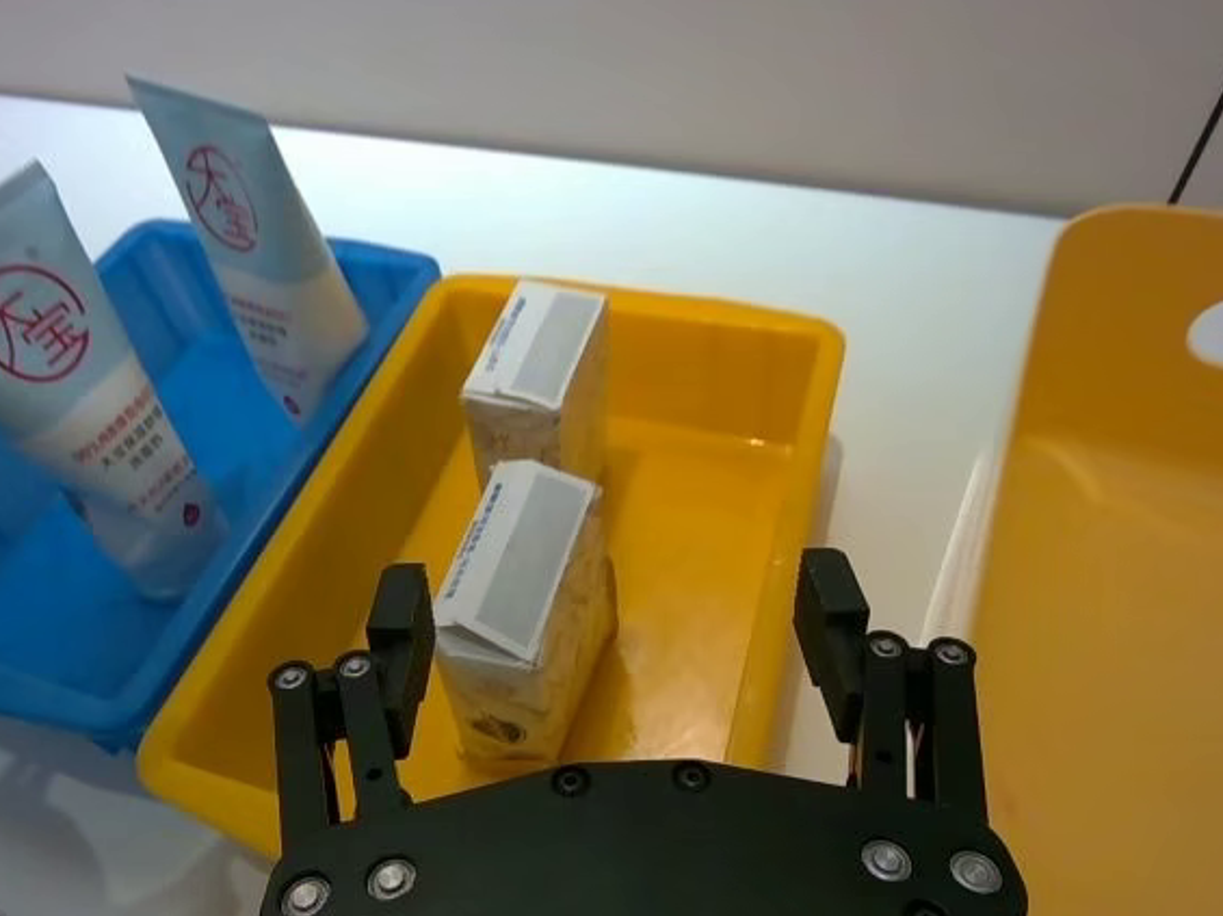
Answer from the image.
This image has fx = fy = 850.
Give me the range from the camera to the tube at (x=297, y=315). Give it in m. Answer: 0.326 m or so.
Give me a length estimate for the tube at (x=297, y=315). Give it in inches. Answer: I'd put the tube at (x=297, y=315) at 4.7 in.
